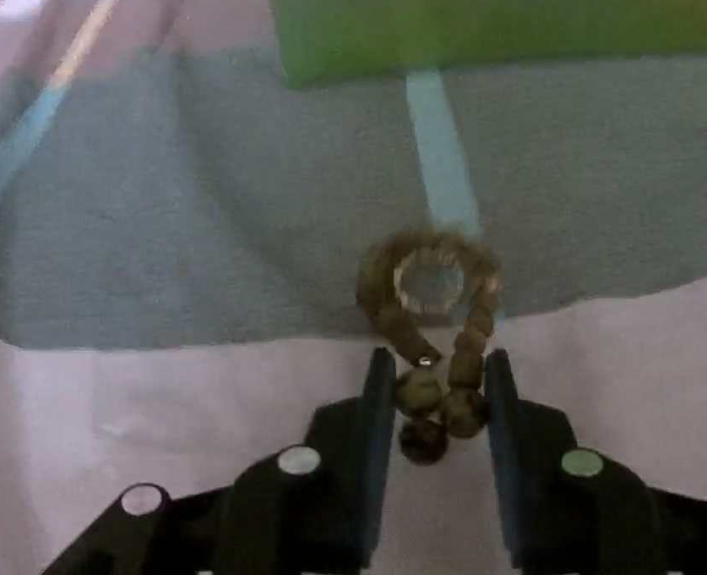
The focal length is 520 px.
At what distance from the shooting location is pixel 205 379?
0.150 m

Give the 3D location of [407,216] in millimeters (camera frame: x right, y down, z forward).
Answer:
(18, -23, 169)

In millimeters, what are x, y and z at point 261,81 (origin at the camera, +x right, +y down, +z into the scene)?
(-43, -89, 214)

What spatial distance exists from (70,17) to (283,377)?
304 millimetres

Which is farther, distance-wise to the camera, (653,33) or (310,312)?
(653,33)

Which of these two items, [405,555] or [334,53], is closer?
[405,555]

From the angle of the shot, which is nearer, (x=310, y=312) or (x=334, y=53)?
(x=310, y=312)

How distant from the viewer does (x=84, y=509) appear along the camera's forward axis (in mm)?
134

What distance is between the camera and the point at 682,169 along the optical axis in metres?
0.164

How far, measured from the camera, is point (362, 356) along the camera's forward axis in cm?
14.7

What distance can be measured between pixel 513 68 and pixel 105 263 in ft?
0.600

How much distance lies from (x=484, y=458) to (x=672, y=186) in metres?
0.120

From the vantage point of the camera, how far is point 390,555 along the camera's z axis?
0.120 metres

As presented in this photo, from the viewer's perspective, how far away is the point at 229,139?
19.8cm

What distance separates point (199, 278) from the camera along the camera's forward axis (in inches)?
6.59

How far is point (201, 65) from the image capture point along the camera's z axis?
0.226 metres

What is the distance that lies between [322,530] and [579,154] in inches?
6.24

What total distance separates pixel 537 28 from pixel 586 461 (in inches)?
7.06

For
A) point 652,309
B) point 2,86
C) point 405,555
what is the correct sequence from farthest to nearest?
point 2,86 > point 652,309 > point 405,555

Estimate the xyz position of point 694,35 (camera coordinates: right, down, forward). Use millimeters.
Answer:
(157, -117, 184)

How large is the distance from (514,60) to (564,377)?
0.141 meters

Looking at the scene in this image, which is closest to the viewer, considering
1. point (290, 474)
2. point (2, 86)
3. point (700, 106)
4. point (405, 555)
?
point (290, 474)

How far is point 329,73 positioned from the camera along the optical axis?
0.204 meters
